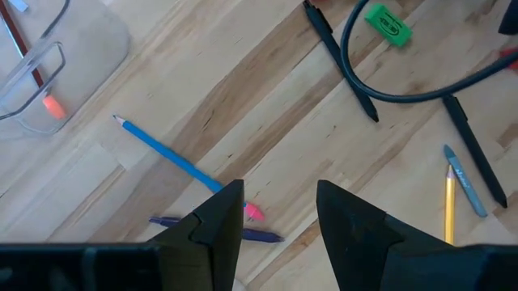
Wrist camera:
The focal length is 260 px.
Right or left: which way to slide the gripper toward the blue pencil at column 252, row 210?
Left, judging by the image.
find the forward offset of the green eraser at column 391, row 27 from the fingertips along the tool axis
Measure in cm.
Approximately 20.4 cm.
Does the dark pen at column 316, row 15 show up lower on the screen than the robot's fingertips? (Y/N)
N.
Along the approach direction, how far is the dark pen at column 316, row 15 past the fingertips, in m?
Roughly 0.203 m ahead of the tips.
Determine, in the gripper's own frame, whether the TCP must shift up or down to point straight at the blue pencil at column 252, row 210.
In the tool frame, pointing straight at the blue pencil at column 252, row 210 requires the gripper to move down.
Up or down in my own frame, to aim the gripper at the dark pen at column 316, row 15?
To aim directly at the dark pen at column 316, row 15, the end effector must shift, in its own frame, up.
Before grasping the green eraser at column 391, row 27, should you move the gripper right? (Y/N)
Y
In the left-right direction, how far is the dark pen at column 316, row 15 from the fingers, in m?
About 0.046 m right.
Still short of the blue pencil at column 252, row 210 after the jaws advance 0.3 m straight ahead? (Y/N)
N
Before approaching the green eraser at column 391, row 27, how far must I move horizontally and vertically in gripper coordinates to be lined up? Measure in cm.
It's 12.6 cm right and 8.2 cm up in the gripper's frame.
